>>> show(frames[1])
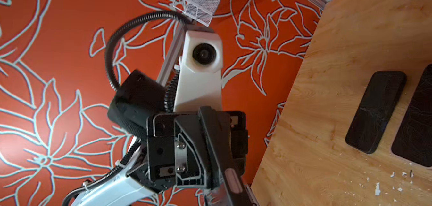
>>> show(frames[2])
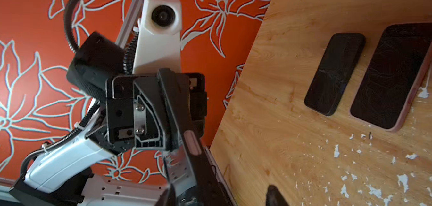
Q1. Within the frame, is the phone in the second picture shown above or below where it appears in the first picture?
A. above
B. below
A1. A

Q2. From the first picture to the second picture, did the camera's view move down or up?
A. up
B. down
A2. B

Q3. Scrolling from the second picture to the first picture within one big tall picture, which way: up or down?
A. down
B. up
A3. B

